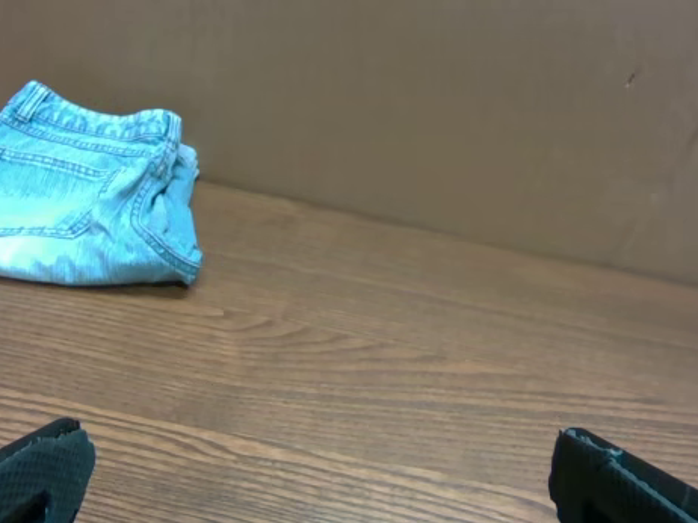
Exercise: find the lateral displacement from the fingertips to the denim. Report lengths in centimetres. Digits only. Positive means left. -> 24.5
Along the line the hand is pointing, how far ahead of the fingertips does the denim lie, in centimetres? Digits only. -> 35.1
